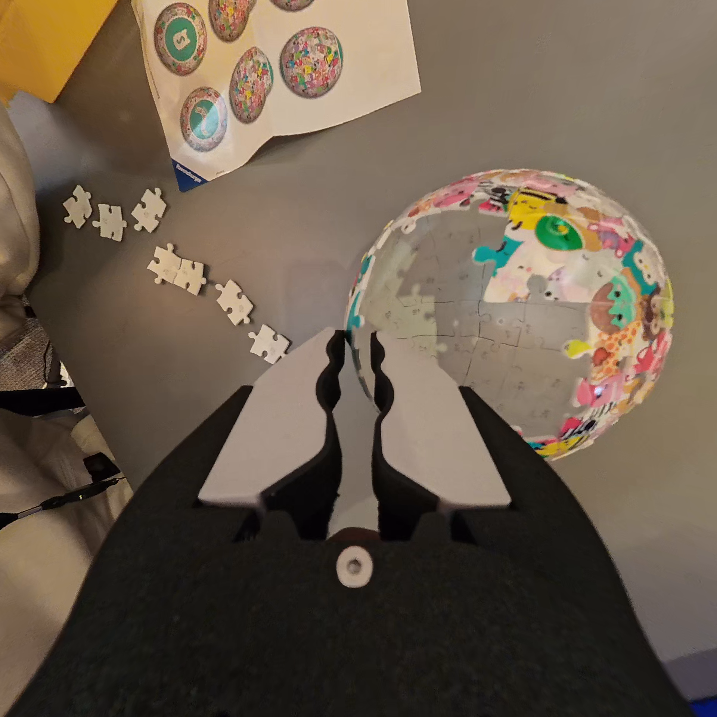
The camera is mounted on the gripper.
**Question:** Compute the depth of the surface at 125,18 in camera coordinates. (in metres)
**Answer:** 0.247 m

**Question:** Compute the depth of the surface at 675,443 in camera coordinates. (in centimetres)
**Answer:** 19.1 cm

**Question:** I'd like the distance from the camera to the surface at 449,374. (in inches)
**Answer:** 4.1 in

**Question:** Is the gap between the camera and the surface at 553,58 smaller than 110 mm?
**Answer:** nope

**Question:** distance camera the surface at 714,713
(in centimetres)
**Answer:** 19.9 cm

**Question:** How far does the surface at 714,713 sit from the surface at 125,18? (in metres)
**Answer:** 0.670 m

